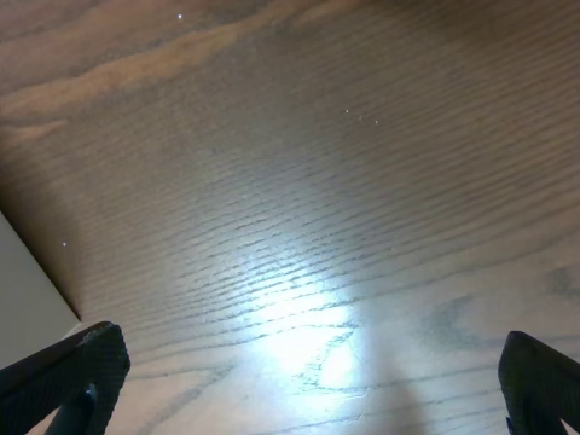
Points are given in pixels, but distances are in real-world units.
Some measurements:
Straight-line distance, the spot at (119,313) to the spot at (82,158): 10.2cm.
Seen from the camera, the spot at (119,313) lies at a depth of 26.1cm.
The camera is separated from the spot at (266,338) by 25.7cm.
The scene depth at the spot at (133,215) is 23.9cm.
